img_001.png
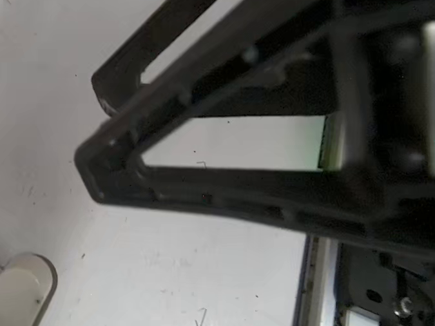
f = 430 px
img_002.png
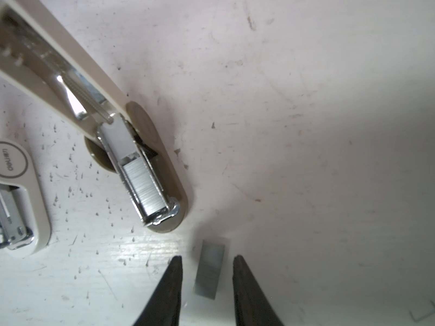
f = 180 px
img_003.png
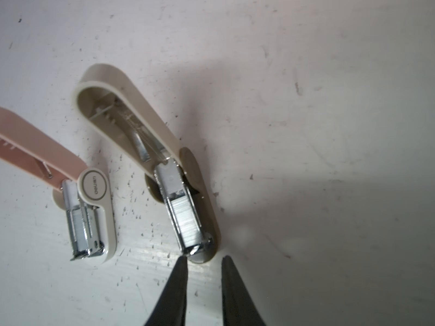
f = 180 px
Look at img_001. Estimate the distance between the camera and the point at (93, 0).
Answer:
12.5 inches
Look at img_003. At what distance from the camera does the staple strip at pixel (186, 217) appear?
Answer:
4.3 inches
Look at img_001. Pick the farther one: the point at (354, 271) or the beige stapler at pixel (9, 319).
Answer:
the point at (354, 271)
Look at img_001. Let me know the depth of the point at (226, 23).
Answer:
3.5 inches
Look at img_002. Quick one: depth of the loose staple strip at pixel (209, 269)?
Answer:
4.2 inches
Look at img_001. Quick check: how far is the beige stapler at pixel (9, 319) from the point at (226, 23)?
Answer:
7.0 inches
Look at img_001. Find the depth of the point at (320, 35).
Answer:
3.2 inches
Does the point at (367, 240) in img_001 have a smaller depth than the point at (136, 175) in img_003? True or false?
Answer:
true
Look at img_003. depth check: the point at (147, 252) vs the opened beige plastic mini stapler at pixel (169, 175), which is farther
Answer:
the point at (147, 252)
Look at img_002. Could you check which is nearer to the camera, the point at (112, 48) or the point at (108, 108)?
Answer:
the point at (108, 108)
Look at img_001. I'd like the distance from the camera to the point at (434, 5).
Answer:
3.0 inches
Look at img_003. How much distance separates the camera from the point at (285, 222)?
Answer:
4.4 inches
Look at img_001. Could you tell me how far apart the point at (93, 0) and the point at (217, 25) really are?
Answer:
10.2 inches
